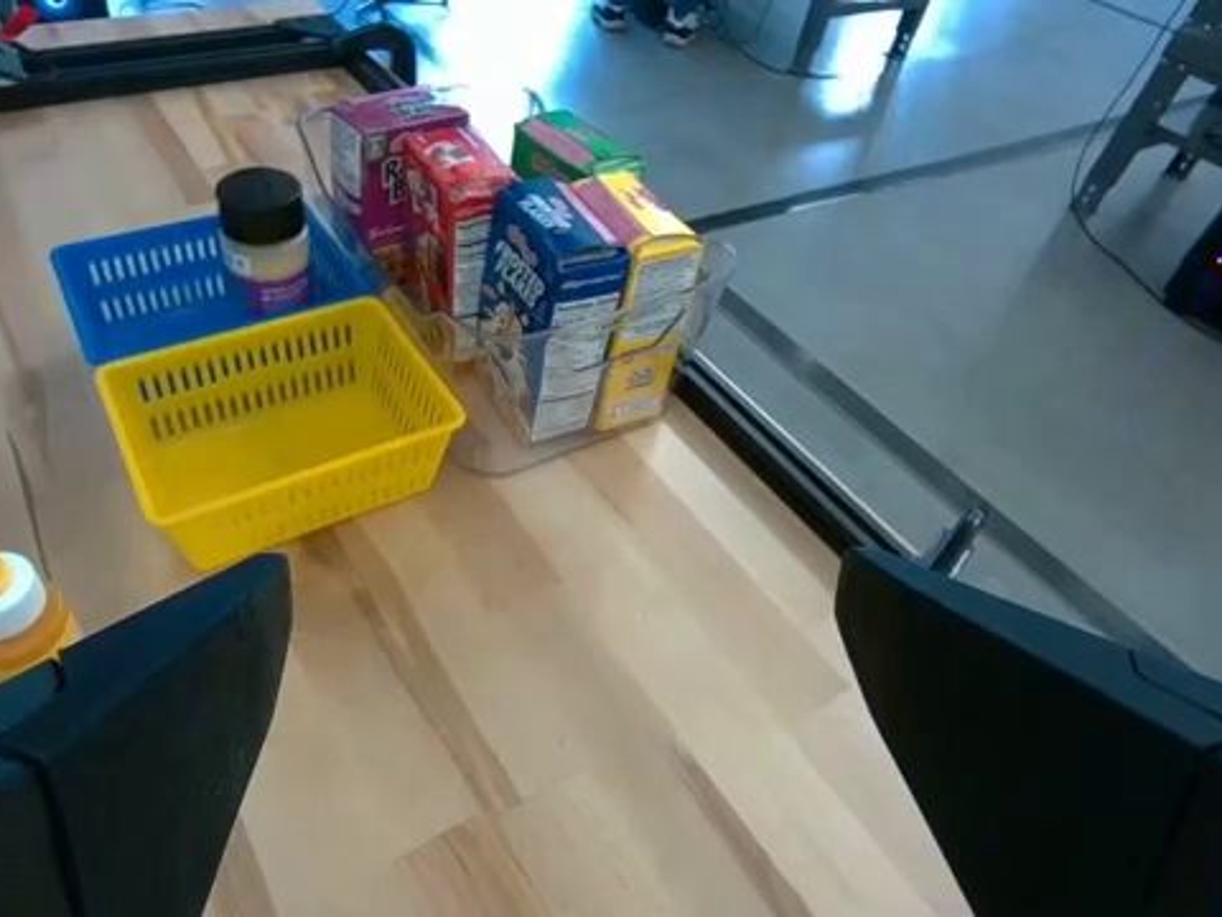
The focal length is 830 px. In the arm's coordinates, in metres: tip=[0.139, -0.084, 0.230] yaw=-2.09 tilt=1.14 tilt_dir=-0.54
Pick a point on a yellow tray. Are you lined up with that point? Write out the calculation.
Yellow tray: pixel (288, 419)
Going straight down, the gripper lands: below the image
Offset right in the image ≈ -0.121 m
Offset up in the image ≈ 0.281 m
Image right, in the arm's axes = (cos(yaw), sin(yaw)) = (cos(-2.09), sin(-2.09)) = (-0.496, -0.868)
Image up, in the arm's axes = (-sin(yaw), cos(yaw)) = (0.868, -0.496)
Move = offset right × image right + offset up × image up = -0.121 × (-0.496, -0.868) + 0.281 × (0.868, -0.496) = (0.304, -0.034) m
Target = tip + move = (0.139, -0.084) + (0.304, -0.034) = (0.443, -0.118) m
Distance to move = √(0.304² + (-0.034)²) = 0.306 m
Lined up (within 0.02 m)? 0.306 ≥ 0.02, so no
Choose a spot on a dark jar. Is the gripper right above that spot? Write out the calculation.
Dark jar: pixel (260, 230)
Going straight down, the gripper lands: below the image
Offset right in the image ≈ -0.130 m
Offset up in the image ≈ 0.315 m
Image right, in the arm's axes = (cos(yaw), sin(yaw)) = (cos(-2.09), sin(-2.09)) = (-0.496, -0.868)
Image up, in the arm's axes = (-sin(yaw), cos(yaw)) = (0.868, -0.496)
Move = offset right × image right + offset up × image up = -0.130 × (-0.496, -0.868) + 0.315 × (0.868, -0.496) = (0.338, -0.043) m
Target = tip + move = (0.139, -0.084) + (0.338, -0.043) = (0.477, -0.127) m
Distance to move = √(0.338² + (-0.043)²) = 0.341 m
Lined up (within 0.02 m)? 0.341 ≥ 0.02, so no
